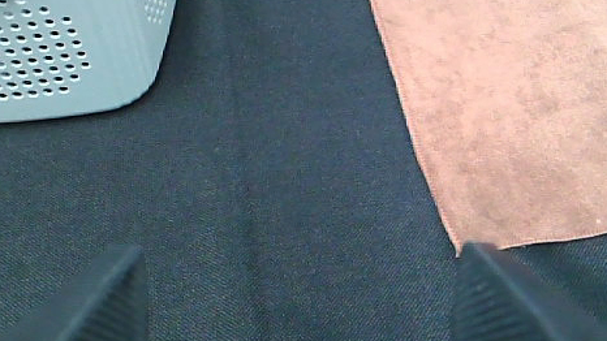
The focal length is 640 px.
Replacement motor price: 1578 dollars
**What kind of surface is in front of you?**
It is a surface covered with dark blue-black woven fabric.

**L/R offset to the basket @ column 29, row 8 from the tips, in cm? Number only. Count left as positive.**
+15.4

**Can you tell how far the basket @ column 29, row 8 is from the camera, in cm? Number only.**
37.9

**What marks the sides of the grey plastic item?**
Rows of small holes

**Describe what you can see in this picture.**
A dark cloth-covered surface has part of a grey perforated plastic container at the top left and a peach-coloured cloth at the right, with two blurry dark gripper fingers at the bottom.

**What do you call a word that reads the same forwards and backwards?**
A palindrome

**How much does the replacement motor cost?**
The replacement motor costs 1578 dollars.

